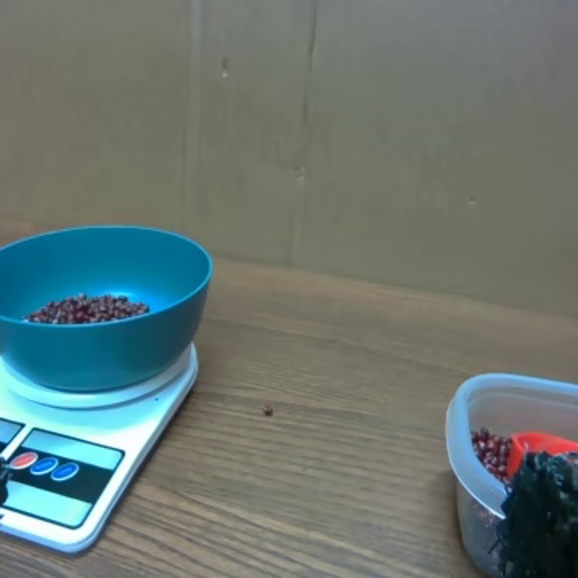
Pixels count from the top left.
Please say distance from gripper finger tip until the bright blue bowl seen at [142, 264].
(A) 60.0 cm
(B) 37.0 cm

(B)

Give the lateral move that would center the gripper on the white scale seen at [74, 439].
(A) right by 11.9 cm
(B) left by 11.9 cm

(B)

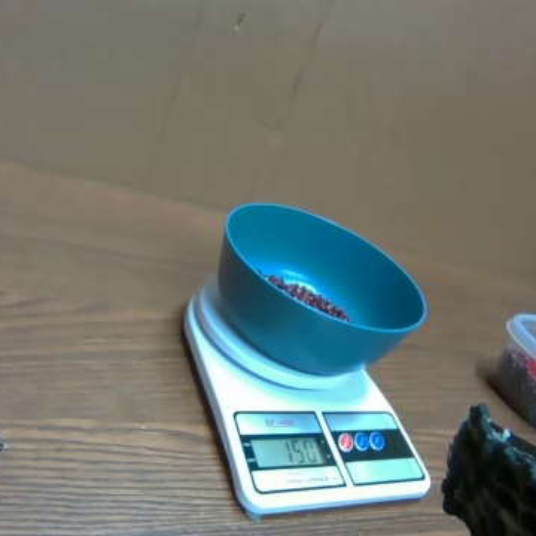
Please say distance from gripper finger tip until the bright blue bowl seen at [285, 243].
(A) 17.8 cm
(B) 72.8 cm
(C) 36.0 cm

(C)

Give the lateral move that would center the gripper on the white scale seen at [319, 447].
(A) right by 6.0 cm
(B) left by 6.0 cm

(A)

